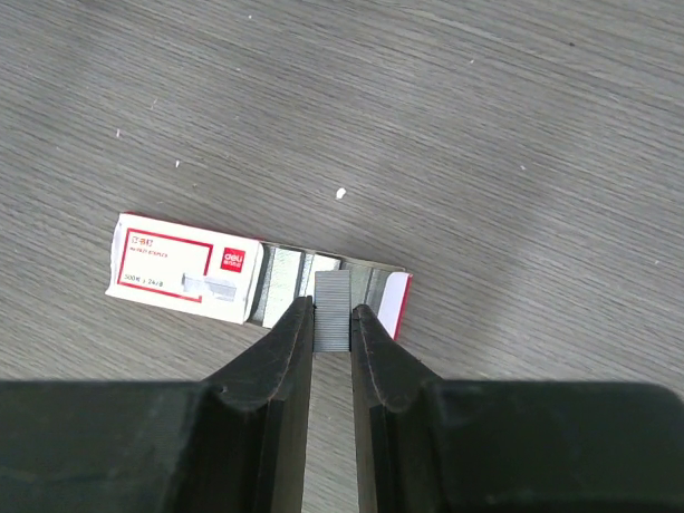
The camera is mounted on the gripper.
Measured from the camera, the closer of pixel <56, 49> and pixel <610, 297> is pixel <610, 297>.
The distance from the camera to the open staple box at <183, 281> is 7.7 in.
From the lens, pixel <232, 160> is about 8.2 in away.
